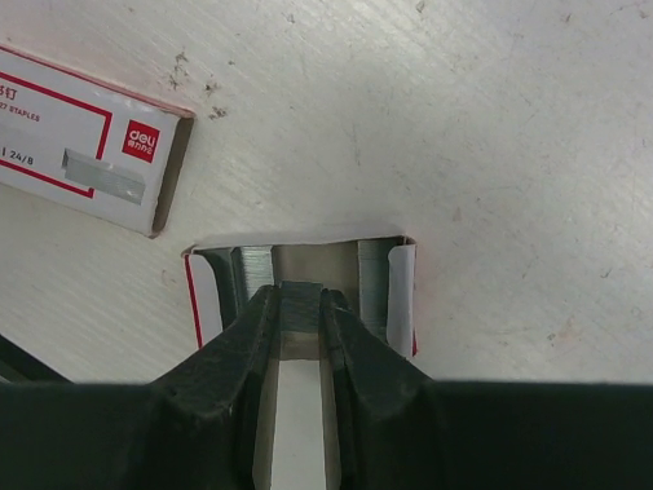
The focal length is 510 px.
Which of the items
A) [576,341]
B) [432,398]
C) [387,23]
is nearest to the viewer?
[432,398]

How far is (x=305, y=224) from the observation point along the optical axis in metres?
0.161

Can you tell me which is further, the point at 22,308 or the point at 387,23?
the point at 22,308

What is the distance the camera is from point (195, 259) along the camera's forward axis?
15.5cm

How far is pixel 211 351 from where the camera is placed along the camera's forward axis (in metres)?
0.095

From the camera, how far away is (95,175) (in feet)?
0.483

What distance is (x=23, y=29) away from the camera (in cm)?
14.7

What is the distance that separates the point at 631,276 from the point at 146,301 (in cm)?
15.7

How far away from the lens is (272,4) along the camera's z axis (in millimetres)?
142

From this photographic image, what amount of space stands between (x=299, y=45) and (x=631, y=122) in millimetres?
98

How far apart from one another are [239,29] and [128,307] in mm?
99

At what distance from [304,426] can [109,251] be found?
0.301 feet

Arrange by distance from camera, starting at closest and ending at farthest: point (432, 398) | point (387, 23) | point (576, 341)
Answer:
point (432, 398) < point (387, 23) < point (576, 341)

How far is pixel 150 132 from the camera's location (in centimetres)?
14.3

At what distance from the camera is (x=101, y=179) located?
0.484 feet

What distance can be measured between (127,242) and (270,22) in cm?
8.3

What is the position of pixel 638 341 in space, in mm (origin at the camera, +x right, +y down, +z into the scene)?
(101, 31, 168)

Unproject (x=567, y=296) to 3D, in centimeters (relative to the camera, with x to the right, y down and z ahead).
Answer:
(7.7, 1.6, 16.4)

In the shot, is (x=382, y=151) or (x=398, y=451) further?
(x=382, y=151)

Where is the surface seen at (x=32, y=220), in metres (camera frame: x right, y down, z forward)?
(-0.098, -0.008, 0.165)

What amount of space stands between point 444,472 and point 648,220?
0.153 m

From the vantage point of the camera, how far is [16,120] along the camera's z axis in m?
0.144

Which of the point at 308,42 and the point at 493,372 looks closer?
the point at 308,42
